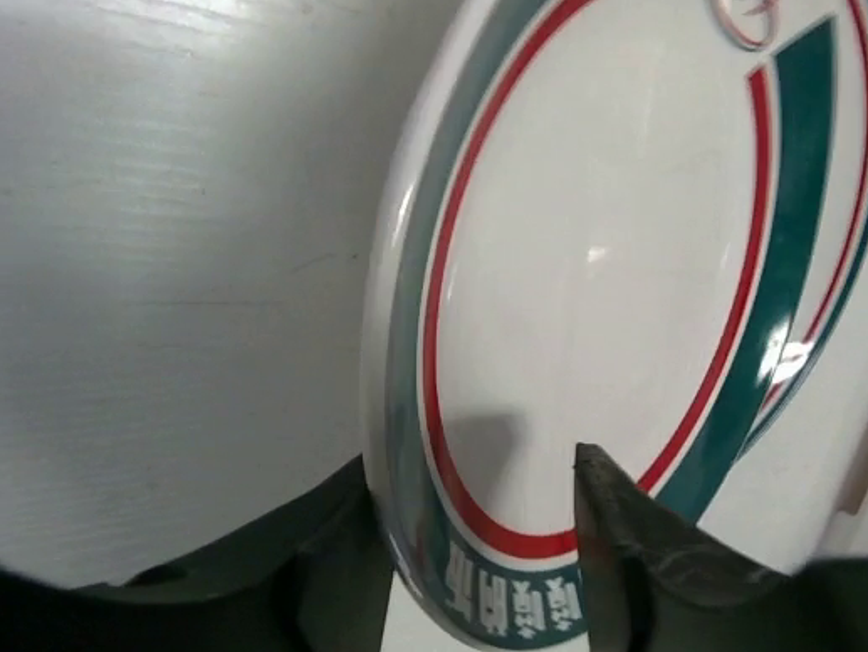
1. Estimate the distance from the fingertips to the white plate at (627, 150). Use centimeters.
About 9.3 cm
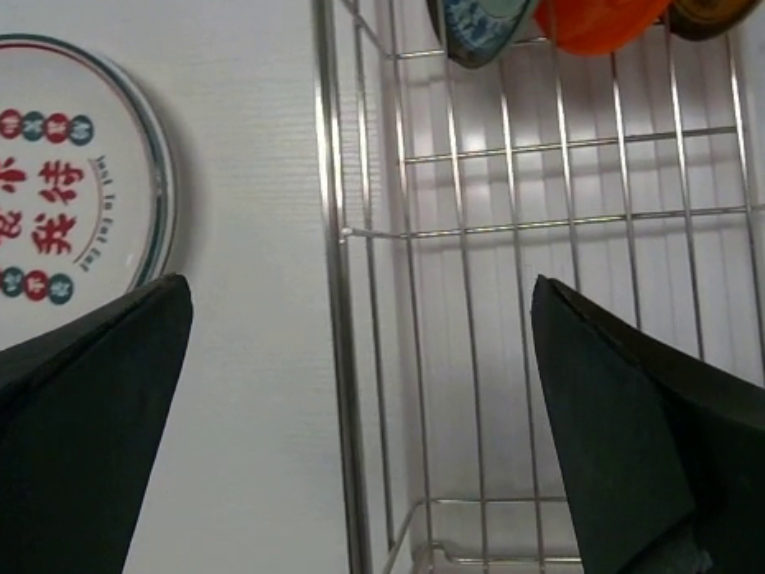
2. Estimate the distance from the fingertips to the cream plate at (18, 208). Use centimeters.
About 32.1 cm
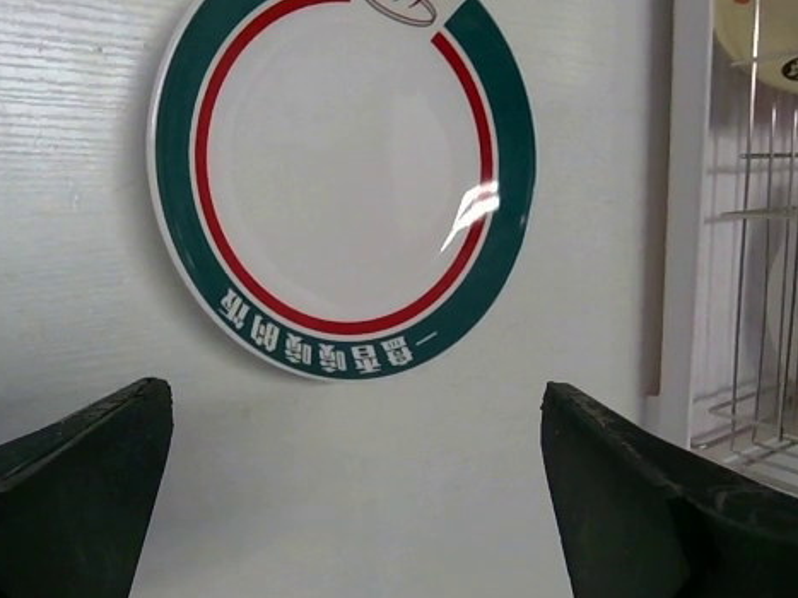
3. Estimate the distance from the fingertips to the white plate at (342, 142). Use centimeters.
About 18.6 cm
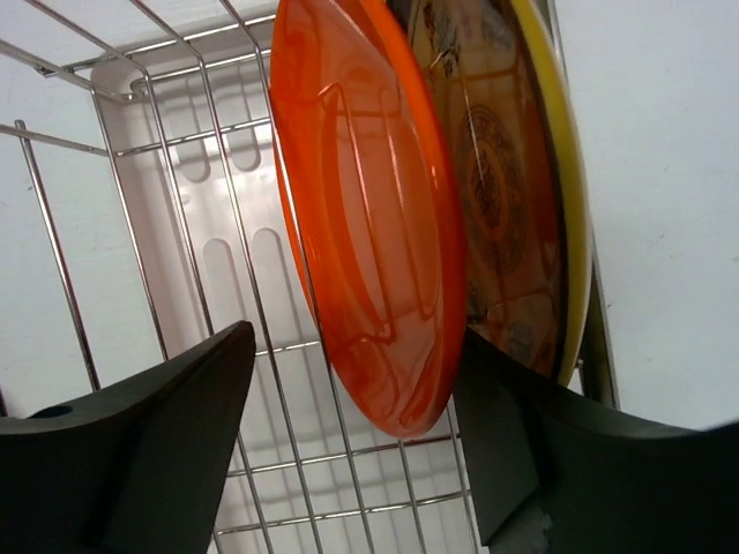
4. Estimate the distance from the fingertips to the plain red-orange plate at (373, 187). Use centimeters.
About 4.8 cm
